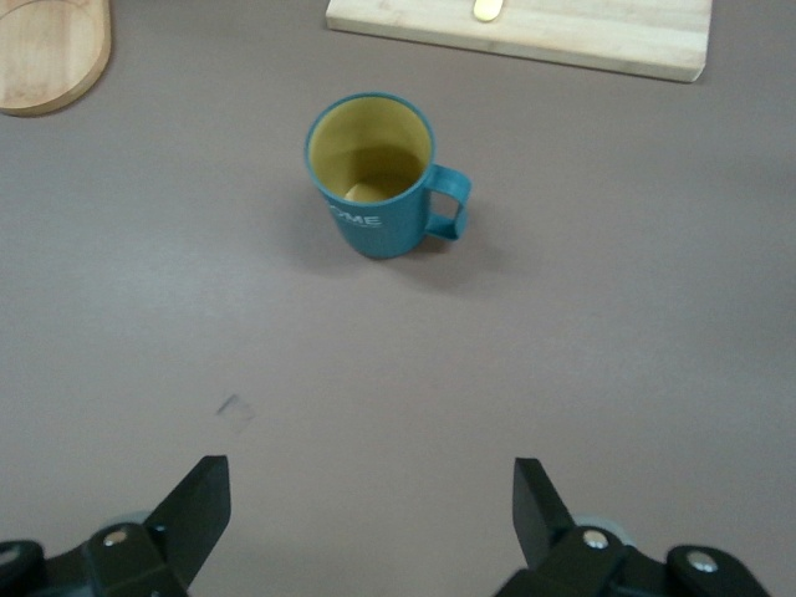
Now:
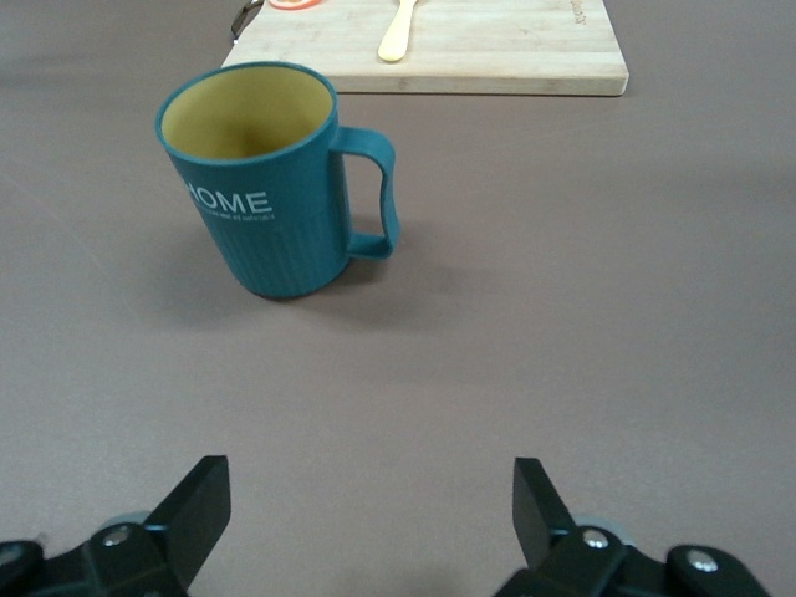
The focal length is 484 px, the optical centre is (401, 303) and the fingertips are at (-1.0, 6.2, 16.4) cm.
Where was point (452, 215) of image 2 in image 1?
[510, 199]
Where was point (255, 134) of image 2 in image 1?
[372, 149]
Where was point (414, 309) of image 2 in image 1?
[470, 281]
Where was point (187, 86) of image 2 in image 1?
[326, 112]
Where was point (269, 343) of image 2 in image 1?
[363, 292]
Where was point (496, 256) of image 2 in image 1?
[539, 243]
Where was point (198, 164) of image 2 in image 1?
[336, 200]
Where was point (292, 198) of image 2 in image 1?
[395, 218]
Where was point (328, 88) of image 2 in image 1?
[428, 131]
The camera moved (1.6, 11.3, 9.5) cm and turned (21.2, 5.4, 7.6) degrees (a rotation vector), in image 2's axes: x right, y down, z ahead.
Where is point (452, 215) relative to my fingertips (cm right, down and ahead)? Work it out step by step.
Match in image 1: (510, 199)
Lens distortion: small
Corrected for the turn = (510, 199) rotated by (-21.2, -5.4, -7.6) degrees = (459, 370)
Parallax in y = 370 − 215 = 155 px
Pixels from centre = 370 − 303 = 67 px
Depth = (focal length × move down − pixels from centre × move ahead) ÷ parallax = (484 × 11.3 − 67 × 9.5) ÷ 155 = (5469.2 − 636.5) ÷ 155 = 4832.7 ÷ 155 = 31.2 cm
Right of the camera = (x − centre x) × depth ÷ focal length = (452 − 401) × 31.2 ÷ 484 = 3.3 cm
Down from the camera = (y − centre y) × depth ÷ focal length = (215 − 303) × 31.2 ÷ 484 = -5.7 cm
From the fingertips = (right, down, depth) − fingertips = (3.3, -5.7, 31.2) − (-1.0, 6.2, 16.4) = (4.3, -11.9, 14.8) cm
Between the fingers? no
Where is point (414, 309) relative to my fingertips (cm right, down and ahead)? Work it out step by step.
Match in image 1: (470, 281)
Lens distortion: small
Corrected for the turn = (470, 281) rotated by (-21.2, -5.4, -7.6) degrees = (435, 458)
Parallax in y = 458 − 309 = 149 px
Pixels from centre = 458 − 303 = 155 px
Depth = (focal length × move down − pixels from centre × move ahead) ÷ parallax = (484 × 11.3 − 155 × 9.5) ÷ 149 = (5469.2 − 1472.5) ÷ 149 = 3996.7 ÷ 149 = 26.8 cm
Right of the camera = (x − centre x) × depth ÷ focal length = (414 − 401) × 26.8 ÷ 484 = 0.7 cm
Down from the camera = (y − centre y) × depth ÷ focal length = (309 − 303) × 26.8 ÷ 484 = 0.3 cm
From the fingertips = (right, down, depth) − fingertips = (0.7, 0.3, 26.8) − (-1.0, 6.2, 16.4) = (1.7, -5.9, 10.4) cm
Between the fingers? no
